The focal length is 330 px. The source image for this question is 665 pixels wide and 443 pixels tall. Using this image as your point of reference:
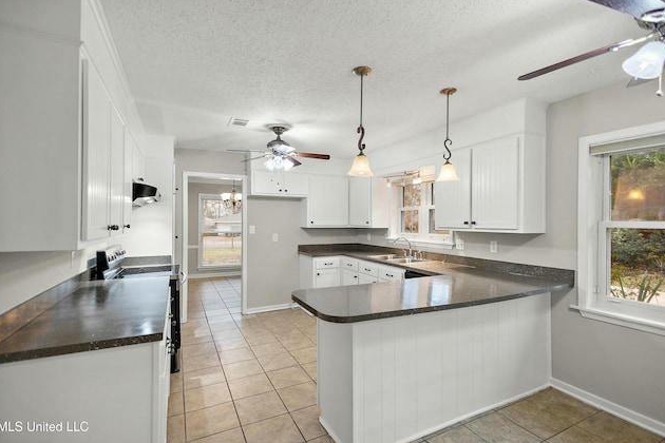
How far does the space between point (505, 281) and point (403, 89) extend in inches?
67.2

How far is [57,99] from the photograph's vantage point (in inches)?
51.6

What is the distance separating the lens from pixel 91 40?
1.51 m

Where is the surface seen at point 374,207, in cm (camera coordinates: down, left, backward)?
(-20, -59, -465)

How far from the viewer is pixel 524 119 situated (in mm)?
2614

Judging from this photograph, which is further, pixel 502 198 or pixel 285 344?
pixel 285 344

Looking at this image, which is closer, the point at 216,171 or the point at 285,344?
the point at 285,344

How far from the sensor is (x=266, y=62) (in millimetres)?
2099

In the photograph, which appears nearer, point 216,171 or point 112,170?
point 112,170

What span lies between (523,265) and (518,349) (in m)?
0.77

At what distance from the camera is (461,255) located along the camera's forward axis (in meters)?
3.49

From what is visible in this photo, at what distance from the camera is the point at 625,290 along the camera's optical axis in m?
2.38

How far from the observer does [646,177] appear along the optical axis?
7.45ft

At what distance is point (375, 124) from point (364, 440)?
2.73 meters

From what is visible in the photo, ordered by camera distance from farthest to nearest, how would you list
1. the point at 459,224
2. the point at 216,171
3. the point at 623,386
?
the point at 216,171
the point at 459,224
the point at 623,386

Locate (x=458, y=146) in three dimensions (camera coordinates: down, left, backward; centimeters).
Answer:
(-73, -122, -316)

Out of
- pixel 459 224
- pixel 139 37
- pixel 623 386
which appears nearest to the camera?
pixel 139 37

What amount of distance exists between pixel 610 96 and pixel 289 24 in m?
2.32

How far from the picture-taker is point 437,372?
2067mm

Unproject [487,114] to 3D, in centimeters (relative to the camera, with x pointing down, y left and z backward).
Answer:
(-95, -138, -291)

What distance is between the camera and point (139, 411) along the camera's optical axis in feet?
4.35

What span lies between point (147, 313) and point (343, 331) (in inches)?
40.5

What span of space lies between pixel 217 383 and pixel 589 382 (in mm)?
2911
